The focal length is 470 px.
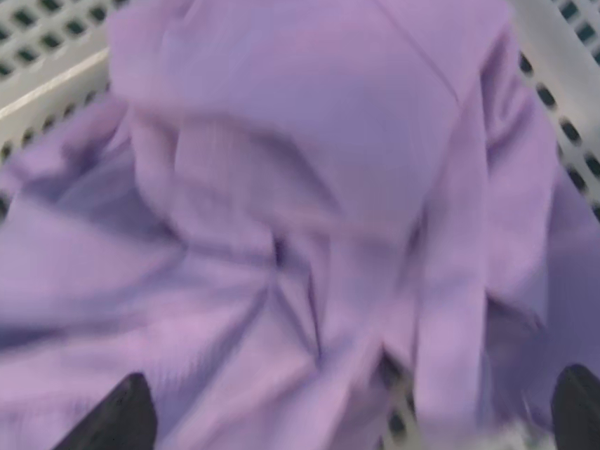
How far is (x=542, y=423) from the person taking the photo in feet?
0.502

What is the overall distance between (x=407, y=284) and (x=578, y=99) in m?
0.097

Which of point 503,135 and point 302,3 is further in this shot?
point 503,135

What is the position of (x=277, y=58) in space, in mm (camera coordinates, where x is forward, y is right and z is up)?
(136, -6, 47)

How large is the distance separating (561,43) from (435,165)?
82 millimetres

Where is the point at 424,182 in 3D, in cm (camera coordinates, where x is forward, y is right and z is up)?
(14.1, 3.9, 1.3)

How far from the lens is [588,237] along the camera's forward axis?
16.8 centimetres

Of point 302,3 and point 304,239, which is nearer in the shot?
point 302,3

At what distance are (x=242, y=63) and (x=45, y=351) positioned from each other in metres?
0.102

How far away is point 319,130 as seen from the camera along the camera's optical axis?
0.135 metres

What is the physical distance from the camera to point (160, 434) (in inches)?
6.29

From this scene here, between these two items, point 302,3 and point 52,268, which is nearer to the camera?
point 302,3

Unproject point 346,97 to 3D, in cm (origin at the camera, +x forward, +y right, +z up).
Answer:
(13.7, 1.4, 3.6)

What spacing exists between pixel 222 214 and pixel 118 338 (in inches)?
1.84

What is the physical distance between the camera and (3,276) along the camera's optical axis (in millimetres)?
168

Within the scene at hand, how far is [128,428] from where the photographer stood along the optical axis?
0.100 metres

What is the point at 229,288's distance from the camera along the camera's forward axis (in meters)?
0.163

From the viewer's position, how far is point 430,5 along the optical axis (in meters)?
0.138

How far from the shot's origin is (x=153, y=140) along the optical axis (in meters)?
0.168

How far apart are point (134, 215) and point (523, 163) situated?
0.139 metres

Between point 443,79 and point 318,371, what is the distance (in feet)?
0.312
